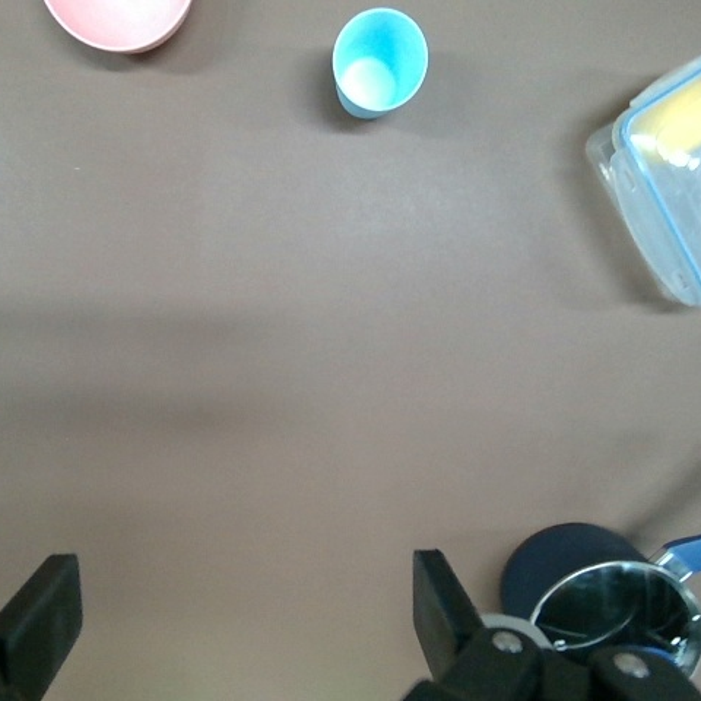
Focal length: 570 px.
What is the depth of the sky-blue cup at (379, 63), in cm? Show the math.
Physical span ≈ 8.2 cm
Edge pixels: (333, 63), (427, 63)
Apparent span = 427 - 333 = 94 px
Depth = focal length × physical span / apparent span = 570 × 8.2 / 94 = 49.7 cm
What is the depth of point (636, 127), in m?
0.49
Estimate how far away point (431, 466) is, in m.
0.60
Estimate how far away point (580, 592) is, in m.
0.59
